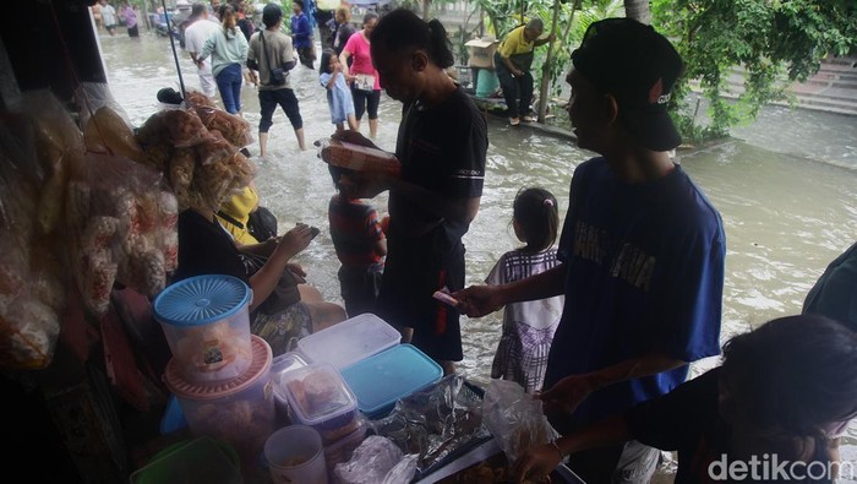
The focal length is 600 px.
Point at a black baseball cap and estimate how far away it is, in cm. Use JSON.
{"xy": [633, 76], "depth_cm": 112.7}
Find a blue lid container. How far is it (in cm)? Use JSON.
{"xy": [207, 326], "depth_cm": 105.0}
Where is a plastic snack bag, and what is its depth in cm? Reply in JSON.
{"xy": [514, 418], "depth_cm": 118.9}
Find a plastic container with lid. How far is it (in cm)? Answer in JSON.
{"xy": [230, 404], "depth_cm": 112.8}
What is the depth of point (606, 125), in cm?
118.5
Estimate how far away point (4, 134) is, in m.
0.92
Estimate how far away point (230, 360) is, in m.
1.10
